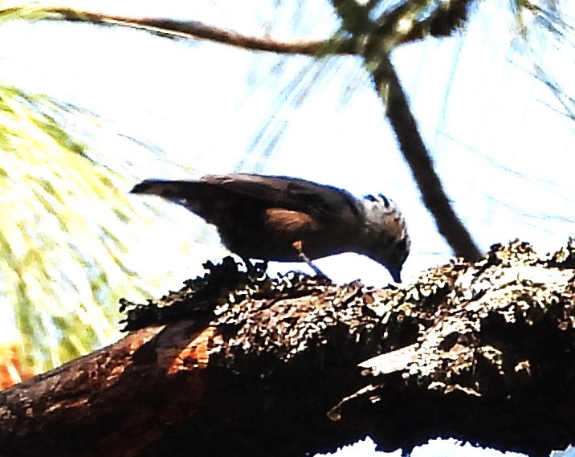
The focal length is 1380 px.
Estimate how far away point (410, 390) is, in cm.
38.7
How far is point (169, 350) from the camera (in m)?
0.44
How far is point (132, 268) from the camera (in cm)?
49.1
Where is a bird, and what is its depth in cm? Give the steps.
Position in the image: (290, 218)
Opposite edges: (133, 187), (408, 240)
Size in the image = sqrt((408 - 133)^2 + (240 - 187)^2) = 280 px
Physical size: about 11.2 cm
Distance = focal length * physical size / size in the image = 1380 * 11.2 / 280 = 55.2 cm
